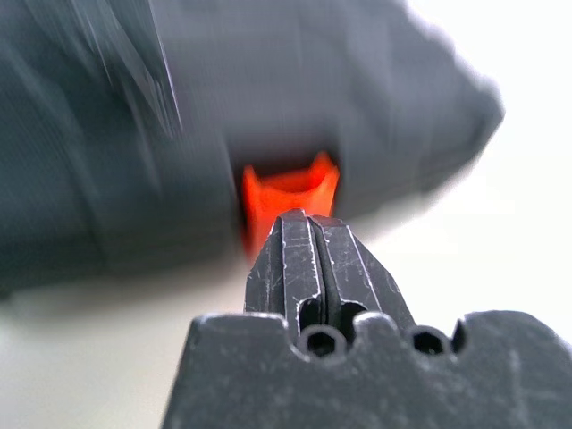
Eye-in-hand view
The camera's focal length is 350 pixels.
For point [420, 40] and point [371, 354], which is farther from the camera? -> Point [420, 40]
How far off is point [310, 88] from whoever took this picture? -> 13.2 cm
Tell me how far into the scene point [189, 363] sits, measured from the camera. -> 4.6 cm
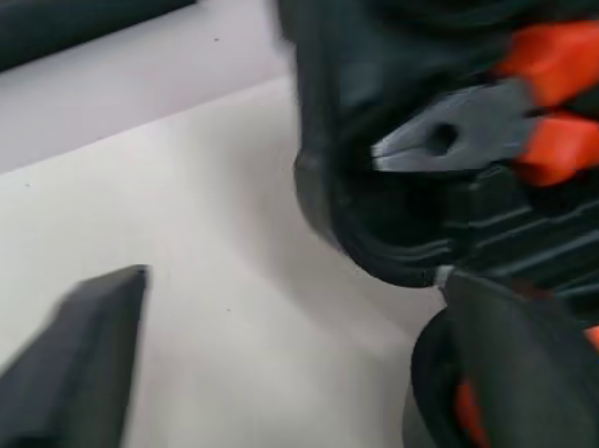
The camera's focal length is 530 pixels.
For point [134, 323] and point [22, 93], which is farther from the camera? -> Point [22, 93]
How far off is point [277, 262] from whoever took this picture? -> 15.9 cm
Tell me how far into the scene point [494, 61] sits, measured from the camera. -> 11.1 cm
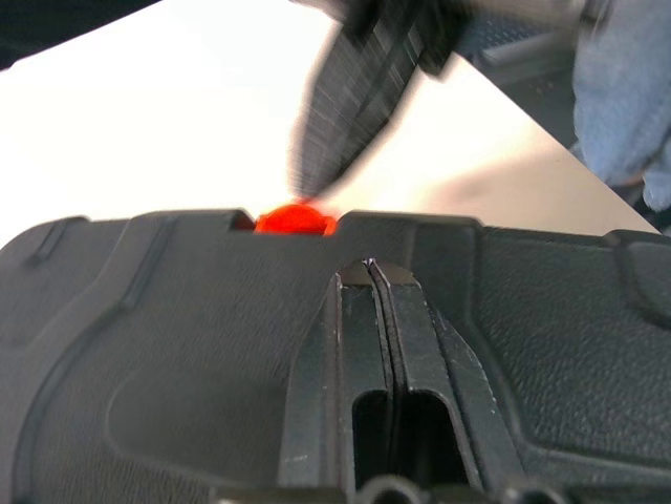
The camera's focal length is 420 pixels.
For point [191, 469] and point [31, 340], which is farther from the camera? -> Point [31, 340]
How far off is point [380, 122] from whoever took this picture? -> 13.6 cm
Tell me how far into the scene point [505, 171] sits, measured from the camera. -> 18.4 cm
